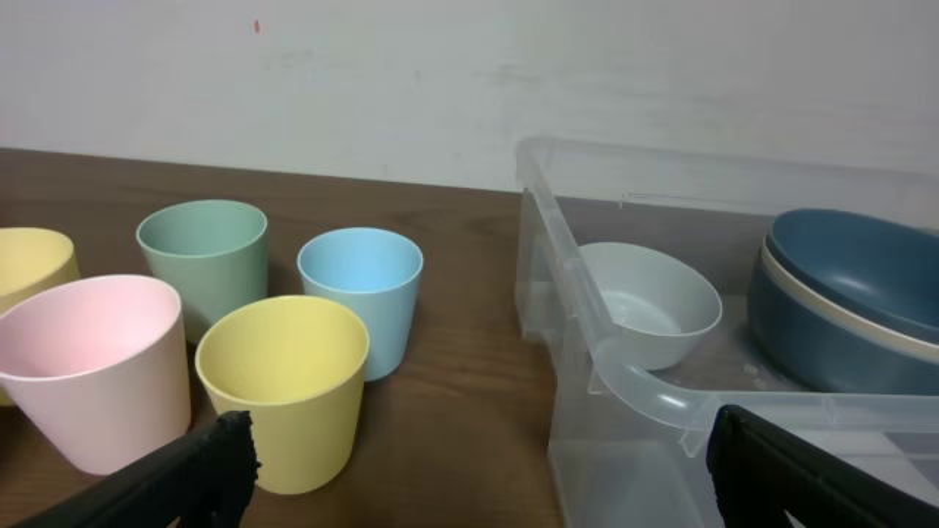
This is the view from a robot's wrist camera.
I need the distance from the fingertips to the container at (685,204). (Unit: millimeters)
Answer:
366 mm
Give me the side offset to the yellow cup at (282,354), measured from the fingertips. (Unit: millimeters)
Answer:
left: 107 mm
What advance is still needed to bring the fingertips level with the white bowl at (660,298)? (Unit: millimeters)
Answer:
263 mm
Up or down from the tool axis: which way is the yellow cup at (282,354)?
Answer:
down
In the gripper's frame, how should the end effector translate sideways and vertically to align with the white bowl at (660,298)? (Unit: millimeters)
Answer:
right: 152 mm / down: 121 mm
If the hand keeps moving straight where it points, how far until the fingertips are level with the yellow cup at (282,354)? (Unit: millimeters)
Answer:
147 mm
